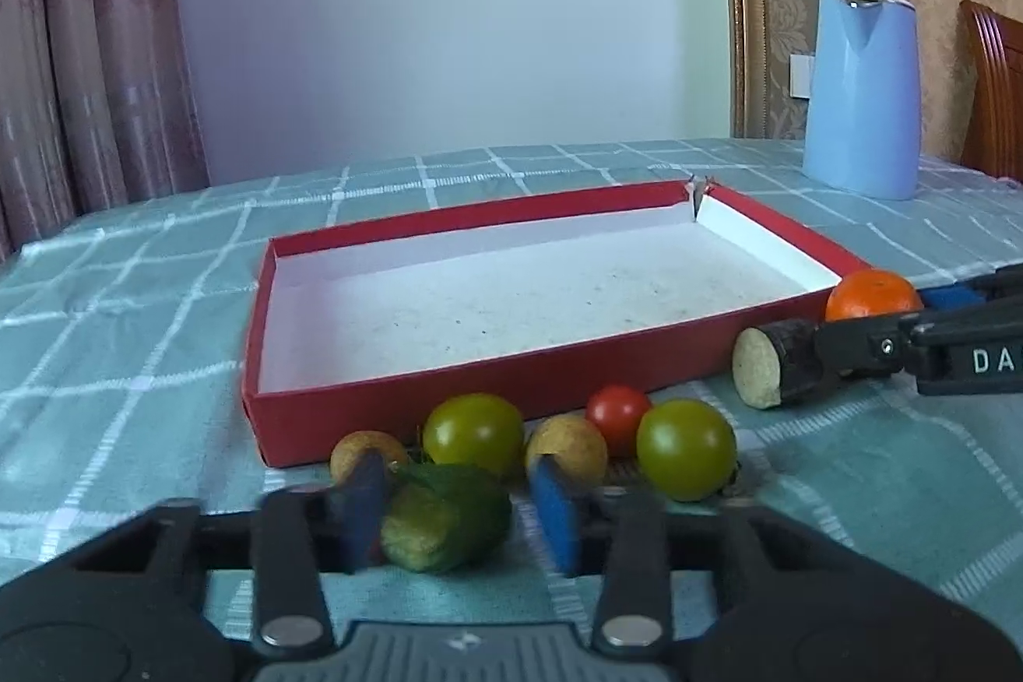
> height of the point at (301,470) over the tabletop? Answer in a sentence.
It's 0.0 in up.
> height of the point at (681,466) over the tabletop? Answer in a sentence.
Its height is 0.7 in.
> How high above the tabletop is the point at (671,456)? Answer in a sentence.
It's 0.8 in up.
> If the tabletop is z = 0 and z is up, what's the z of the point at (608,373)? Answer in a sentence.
It's 0.6 in up.
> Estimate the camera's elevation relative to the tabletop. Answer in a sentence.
The camera is at 5.8 in.
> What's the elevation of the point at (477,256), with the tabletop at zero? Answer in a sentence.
It's 0.0 in up.
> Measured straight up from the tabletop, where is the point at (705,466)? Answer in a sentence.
It's 0.8 in up.
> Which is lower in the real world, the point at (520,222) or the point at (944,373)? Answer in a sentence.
The point at (520,222) is lower.
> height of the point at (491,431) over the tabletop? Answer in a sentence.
It's 0.9 in up.
